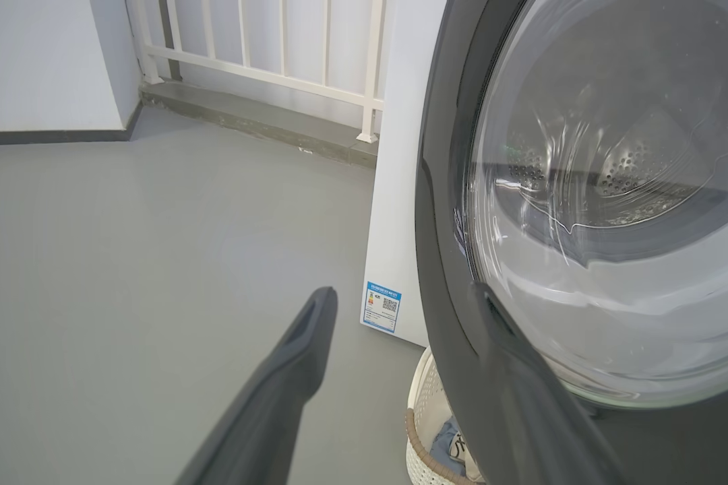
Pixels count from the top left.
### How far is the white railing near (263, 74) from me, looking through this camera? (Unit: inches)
approximately 46.9 inches

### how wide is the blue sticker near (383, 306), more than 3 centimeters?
yes

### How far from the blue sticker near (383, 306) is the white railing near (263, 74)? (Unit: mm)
approximately 1058 millimeters

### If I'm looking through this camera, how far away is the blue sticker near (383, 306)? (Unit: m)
approximately 0.578 meters

